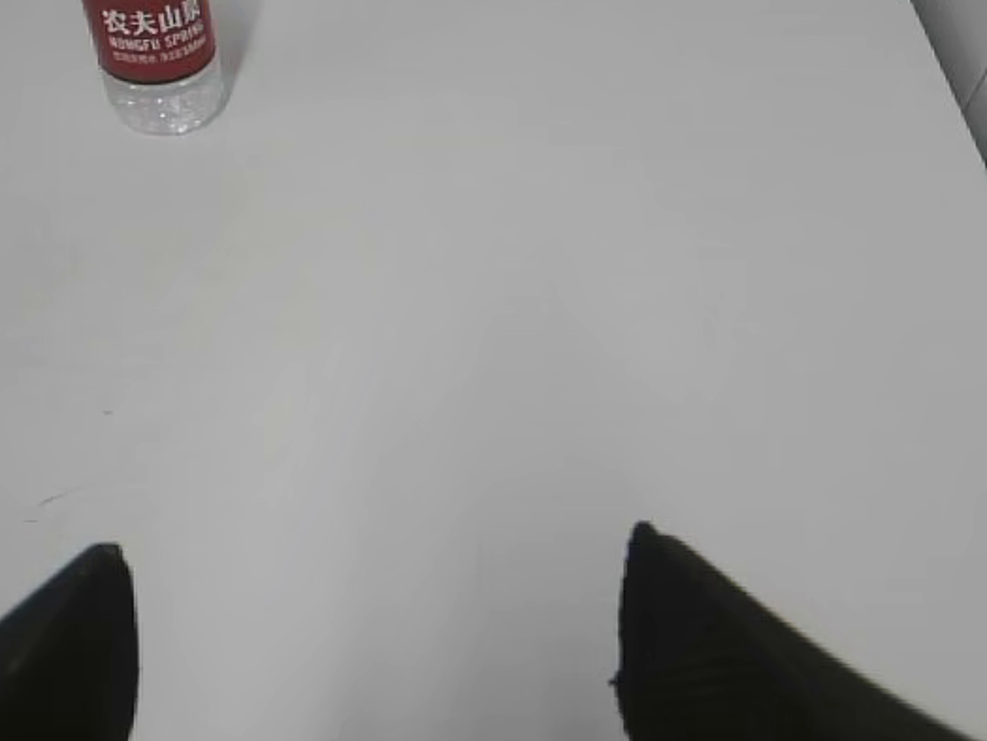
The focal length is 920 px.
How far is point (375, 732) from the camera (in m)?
0.322
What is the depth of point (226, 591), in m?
0.353
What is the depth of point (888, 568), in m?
0.359
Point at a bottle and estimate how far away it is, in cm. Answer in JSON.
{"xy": [155, 40], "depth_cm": 46.4}
